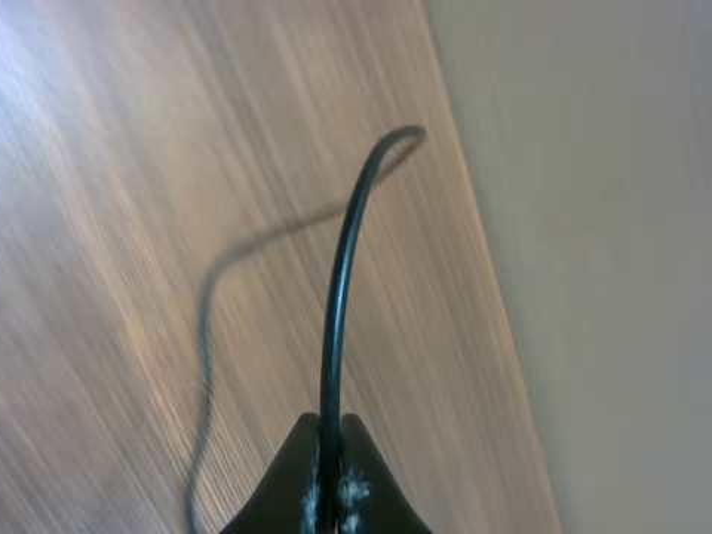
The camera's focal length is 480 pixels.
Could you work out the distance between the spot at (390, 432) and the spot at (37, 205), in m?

0.302 metres

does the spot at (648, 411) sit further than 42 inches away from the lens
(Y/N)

N

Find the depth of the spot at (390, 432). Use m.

0.399 metres

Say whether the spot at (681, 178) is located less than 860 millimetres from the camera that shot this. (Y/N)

Y

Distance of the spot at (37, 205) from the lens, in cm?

22.9 centimetres

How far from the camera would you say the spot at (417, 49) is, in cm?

45.8 centimetres

